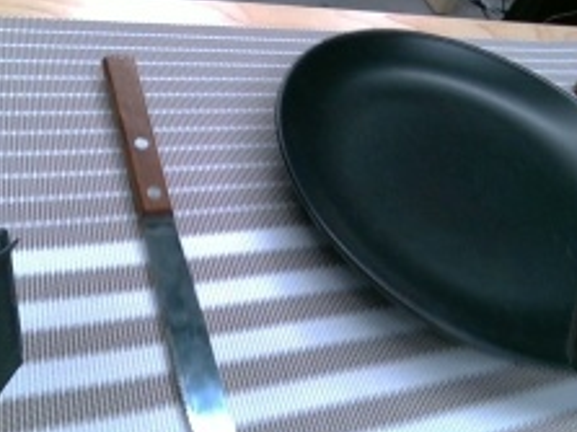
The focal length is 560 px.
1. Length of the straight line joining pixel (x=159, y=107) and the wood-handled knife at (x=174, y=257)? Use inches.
approximately 3.6 inches
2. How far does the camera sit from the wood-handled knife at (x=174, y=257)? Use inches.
approximately 8.5 inches
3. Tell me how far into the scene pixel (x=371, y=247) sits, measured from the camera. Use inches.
approximately 9.6 inches
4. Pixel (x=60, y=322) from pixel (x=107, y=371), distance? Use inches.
approximately 1.0 inches
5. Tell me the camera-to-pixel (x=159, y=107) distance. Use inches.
approximately 10.7 inches
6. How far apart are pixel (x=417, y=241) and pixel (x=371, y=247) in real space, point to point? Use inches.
approximately 1.1 inches
